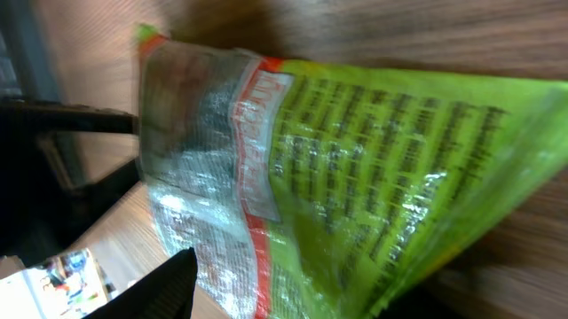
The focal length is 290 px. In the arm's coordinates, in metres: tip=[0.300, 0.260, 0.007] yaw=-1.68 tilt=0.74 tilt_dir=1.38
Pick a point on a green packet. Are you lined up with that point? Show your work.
Green packet: pixel (334, 172)
Where the gripper would land, going straight down: (320, 234)
Error right in the image ≈ 0.013 m
Error up in the image ≈ 0.036 m
Image right, in the arm's axes = (cos(yaw), sin(yaw)) = (cos(-1.68), sin(-1.68)) = (-0.109, -0.994)
Image up, in the arm's axes = (-sin(yaw), cos(yaw)) = (0.994, -0.109)
Move = error right × image right + error up × image up = 0.013 × (-0.109, -0.994) + 0.036 × (0.994, -0.109) = (0.034, -0.017) m
New position = tip + move = (0.300, 0.260) + (0.034, -0.017) = (0.334, 0.243) m
Length of the move = √(0.034² + (-0.017)²) = 0.038 m
Lined up (within 0.02 m)? 0.038 ≥ 0.02, so no
